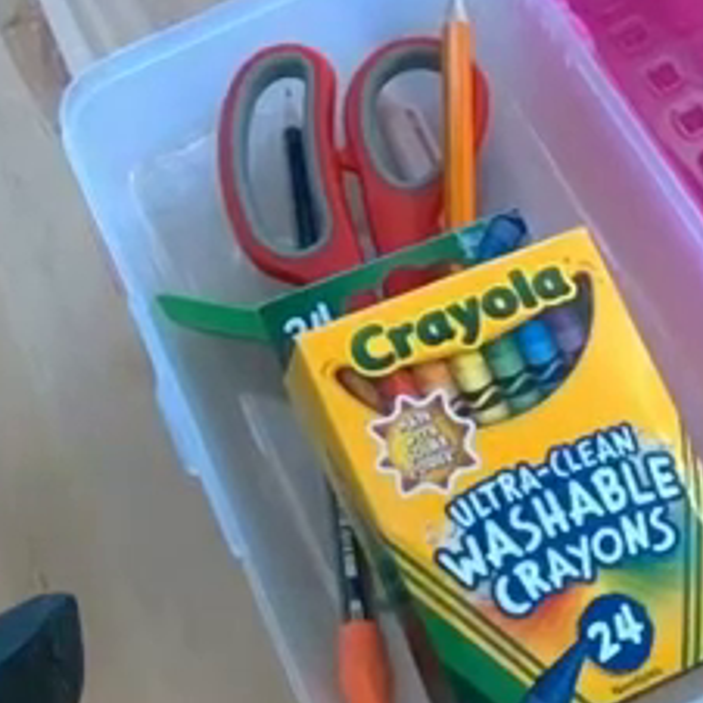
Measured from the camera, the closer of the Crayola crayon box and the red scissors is the Crayola crayon box.
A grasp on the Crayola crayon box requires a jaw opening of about 7.1 centimetres.
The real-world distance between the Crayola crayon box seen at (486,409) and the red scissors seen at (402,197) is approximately 7.8 centimetres.
